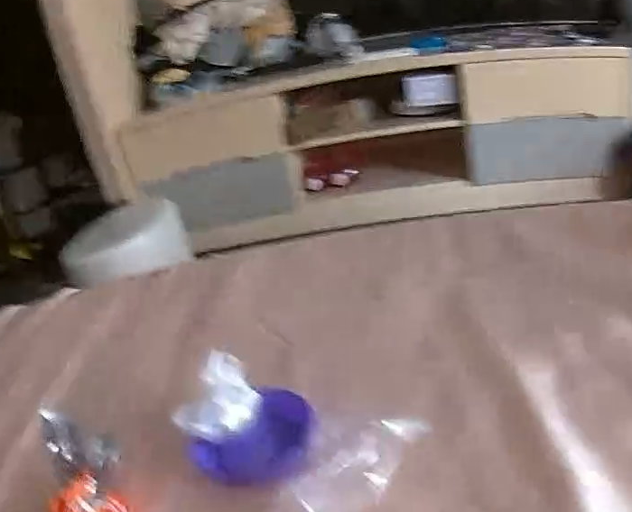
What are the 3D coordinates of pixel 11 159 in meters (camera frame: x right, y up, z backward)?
(-1.224, 0.456, -1.995)

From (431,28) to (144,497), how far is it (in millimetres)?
1715

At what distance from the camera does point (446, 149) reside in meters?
1.625

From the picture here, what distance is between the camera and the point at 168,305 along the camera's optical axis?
0.517 m

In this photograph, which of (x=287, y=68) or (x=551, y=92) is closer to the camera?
(x=551, y=92)

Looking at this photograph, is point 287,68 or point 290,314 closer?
point 290,314

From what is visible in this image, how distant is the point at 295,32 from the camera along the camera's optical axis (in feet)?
5.589

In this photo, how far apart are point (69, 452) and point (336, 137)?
1.361 m

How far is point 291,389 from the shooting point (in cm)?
35.6

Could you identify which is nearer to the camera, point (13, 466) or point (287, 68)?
point (13, 466)

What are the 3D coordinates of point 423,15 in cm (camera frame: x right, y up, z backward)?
(31.4, 79.9, -167.4)

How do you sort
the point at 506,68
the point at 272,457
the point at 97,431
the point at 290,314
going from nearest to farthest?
the point at 272,457 → the point at 97,431 → the point at 290,314 → the point at 506,68

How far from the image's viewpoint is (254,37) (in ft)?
5.500

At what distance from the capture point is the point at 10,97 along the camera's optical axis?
73.93 inches

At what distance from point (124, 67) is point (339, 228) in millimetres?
885

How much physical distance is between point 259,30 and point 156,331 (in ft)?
4.691

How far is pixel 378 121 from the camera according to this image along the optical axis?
1.587m

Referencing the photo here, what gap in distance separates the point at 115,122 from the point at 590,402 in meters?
1.592

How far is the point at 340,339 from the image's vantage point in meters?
0.395

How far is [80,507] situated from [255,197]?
4.608 ft

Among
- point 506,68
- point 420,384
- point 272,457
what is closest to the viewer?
point 272,457

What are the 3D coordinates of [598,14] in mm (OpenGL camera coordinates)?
(888, 876, -1590)

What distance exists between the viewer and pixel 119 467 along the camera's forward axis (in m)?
0.326
